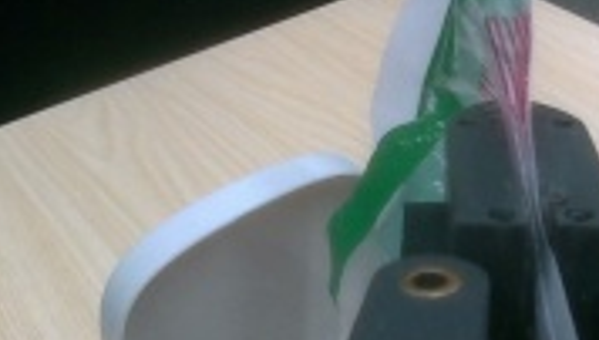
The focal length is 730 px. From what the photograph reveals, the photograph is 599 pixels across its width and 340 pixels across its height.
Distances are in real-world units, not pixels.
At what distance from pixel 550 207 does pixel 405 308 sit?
0.081 ft

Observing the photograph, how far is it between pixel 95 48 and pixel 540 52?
65.1cm

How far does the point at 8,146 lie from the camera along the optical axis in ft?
1.659

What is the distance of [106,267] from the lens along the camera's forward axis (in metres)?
0.411

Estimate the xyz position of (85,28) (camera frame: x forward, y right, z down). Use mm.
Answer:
(982, -264, -181)

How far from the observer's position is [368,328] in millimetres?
65

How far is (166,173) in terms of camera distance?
0.465 meters

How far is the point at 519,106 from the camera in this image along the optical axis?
4.24 inches

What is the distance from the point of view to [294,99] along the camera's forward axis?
1.673ft

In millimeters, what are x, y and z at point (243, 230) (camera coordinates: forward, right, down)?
(163, -11, 13)

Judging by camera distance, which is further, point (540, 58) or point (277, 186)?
point (540, 58)

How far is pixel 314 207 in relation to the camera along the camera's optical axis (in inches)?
6.79

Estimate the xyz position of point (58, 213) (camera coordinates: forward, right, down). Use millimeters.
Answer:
(448, -132, 23)

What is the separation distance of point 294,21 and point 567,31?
0.217m

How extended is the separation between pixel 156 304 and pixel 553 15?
488 millimetres

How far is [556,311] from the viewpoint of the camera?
74 millimetres

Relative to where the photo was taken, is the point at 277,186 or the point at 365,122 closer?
the point at 277,186

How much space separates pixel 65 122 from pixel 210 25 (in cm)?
59.7

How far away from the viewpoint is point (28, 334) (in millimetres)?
385
